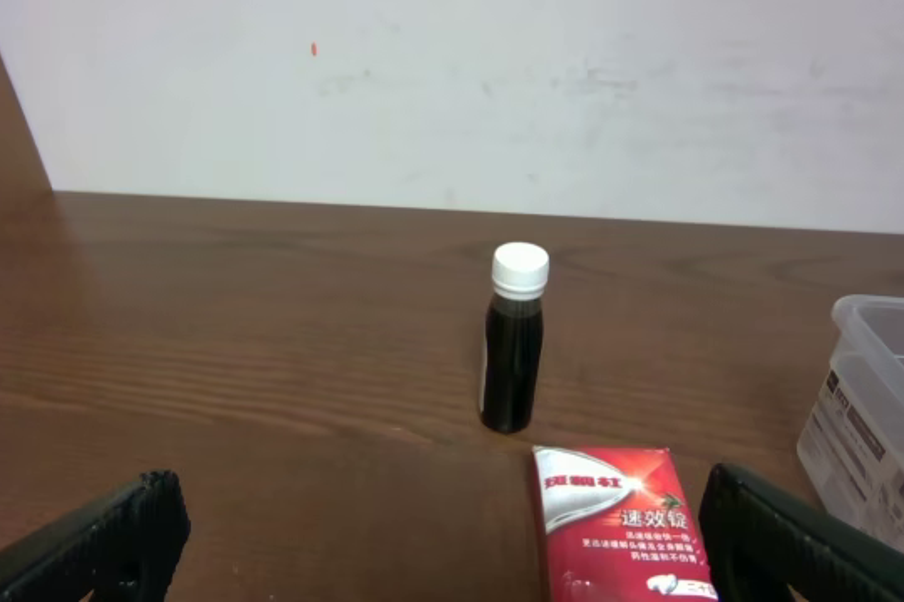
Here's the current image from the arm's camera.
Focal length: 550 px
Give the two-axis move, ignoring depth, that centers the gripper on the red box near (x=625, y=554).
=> 8.2 cm to the right and 12.3 cm down.
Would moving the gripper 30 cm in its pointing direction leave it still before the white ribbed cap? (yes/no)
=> No.
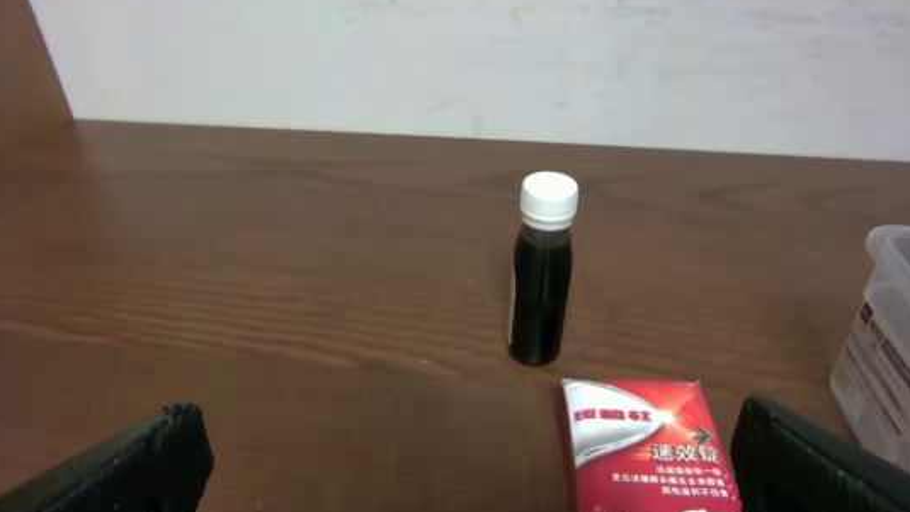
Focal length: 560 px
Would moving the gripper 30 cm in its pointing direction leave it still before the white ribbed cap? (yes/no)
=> No.
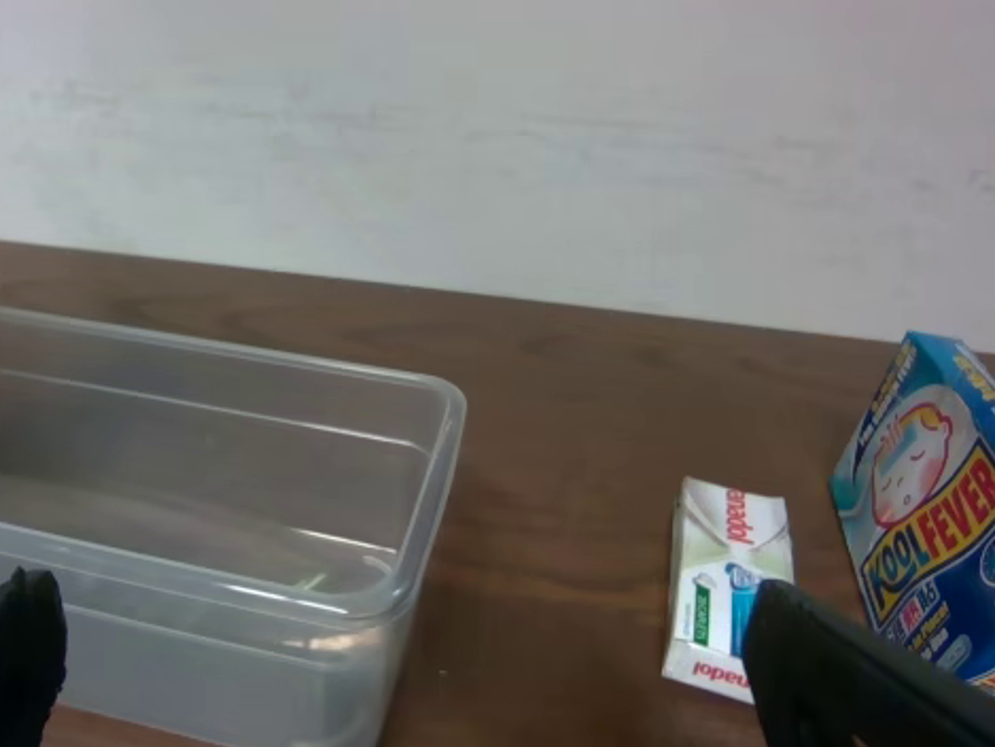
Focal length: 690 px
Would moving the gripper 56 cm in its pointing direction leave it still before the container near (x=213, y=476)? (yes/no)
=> No.
